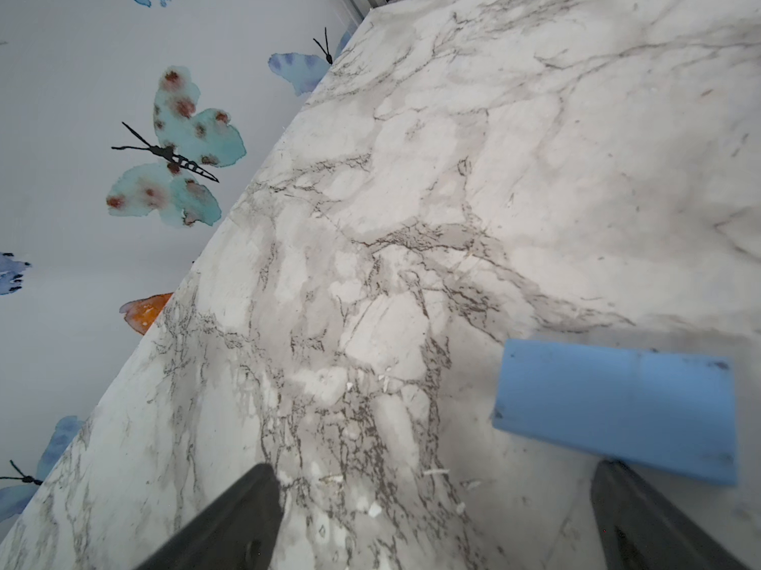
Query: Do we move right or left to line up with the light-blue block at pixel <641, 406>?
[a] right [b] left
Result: [a]
